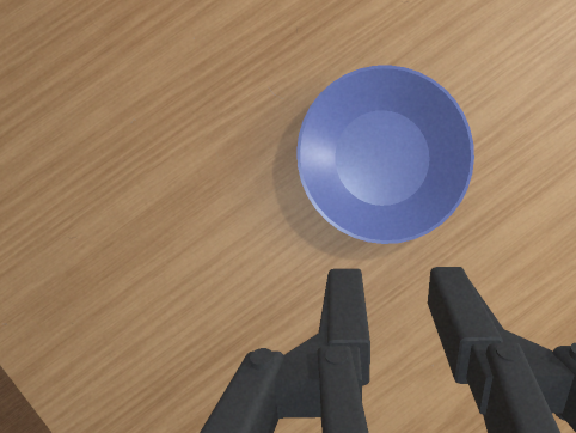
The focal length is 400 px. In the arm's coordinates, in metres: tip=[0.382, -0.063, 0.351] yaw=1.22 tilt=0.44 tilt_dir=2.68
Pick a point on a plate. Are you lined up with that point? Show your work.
Plate: at (385, 154)
Spot straight below the gripper: (338, 241)
Error right in the picture ≈ 0.045 m
Error up in the picture ≈ 0.080 m
Picture right, in the arm's axes = (cos(yaw), sin(yaw)) = (cos(1.22), sin(1.22)) = (0.344, 0.939)
Picture up, in the arm's axes = (-sin(yaw), cos(yaw)) = (-0.939, 0.344)
Move = error right × picture right + error up × picture up = 0.045 × (0.344, 0.939) + 0.080 × (-0.939, 0.344) = (-0.060, 0.070) m
Goal = tip + move = (0.382, -0.063) + (-0.060, 0.070) = (0.322, 0.007) m
Distance to move = √((-0.060)² + 0.070²) = 0.092 m
Lined up (within 0.02 m)? 0.092 ≥ 0.02, so no
